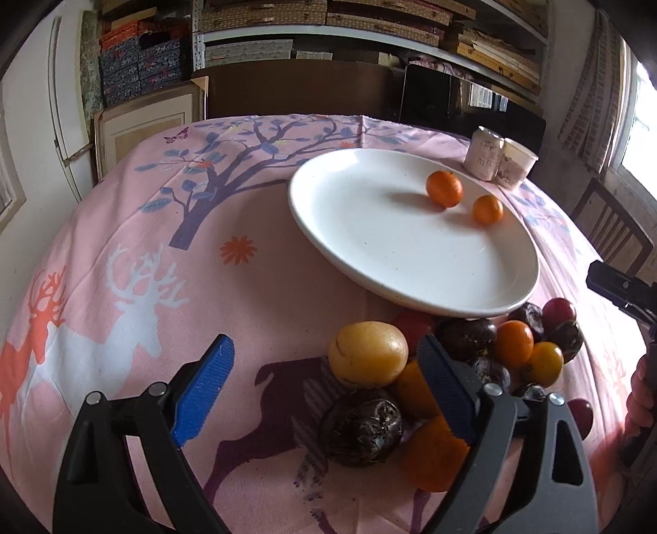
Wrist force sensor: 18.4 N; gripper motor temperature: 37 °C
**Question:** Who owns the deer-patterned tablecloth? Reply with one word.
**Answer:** Unknown

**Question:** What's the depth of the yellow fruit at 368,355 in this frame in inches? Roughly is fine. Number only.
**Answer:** 5

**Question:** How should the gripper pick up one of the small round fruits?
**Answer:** Gently, with a light squeeze

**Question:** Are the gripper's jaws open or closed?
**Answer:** They are open

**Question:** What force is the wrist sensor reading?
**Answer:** The wrist force sensor reads 18.4 N.

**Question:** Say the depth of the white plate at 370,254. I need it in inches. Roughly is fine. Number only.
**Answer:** 8

